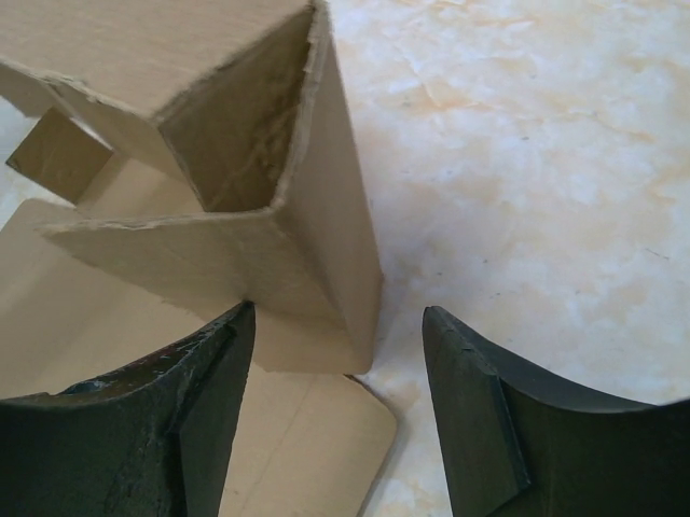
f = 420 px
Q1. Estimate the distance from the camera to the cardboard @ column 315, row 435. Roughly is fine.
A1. The depth is 24 centimetres.

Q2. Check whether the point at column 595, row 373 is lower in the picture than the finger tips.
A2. Yes.

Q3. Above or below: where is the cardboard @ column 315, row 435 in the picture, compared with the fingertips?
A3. In the picture, the cardboard @ column 315, row 435 is below the fingertips.

